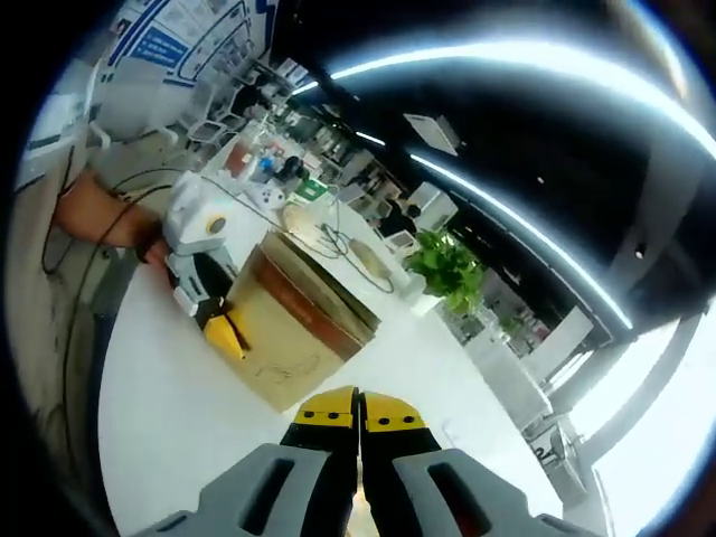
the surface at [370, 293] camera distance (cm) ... 74
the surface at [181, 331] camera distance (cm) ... 21
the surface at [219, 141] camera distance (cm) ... 225
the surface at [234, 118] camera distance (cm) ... 242
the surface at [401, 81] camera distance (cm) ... 288
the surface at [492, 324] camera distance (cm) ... 313
